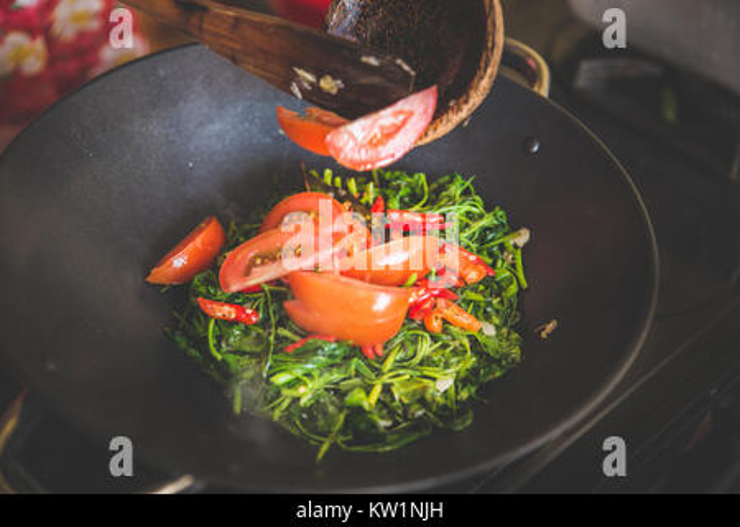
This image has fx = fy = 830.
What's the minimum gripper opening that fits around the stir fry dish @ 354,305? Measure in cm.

18.9 cm

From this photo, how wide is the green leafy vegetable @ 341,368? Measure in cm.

16.6 cm

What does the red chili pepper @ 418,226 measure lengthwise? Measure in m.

0.037 m

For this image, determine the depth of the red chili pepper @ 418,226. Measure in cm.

47.5 cm

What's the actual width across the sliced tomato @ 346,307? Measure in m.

0.030 m

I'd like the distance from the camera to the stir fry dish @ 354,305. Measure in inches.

16.1 in

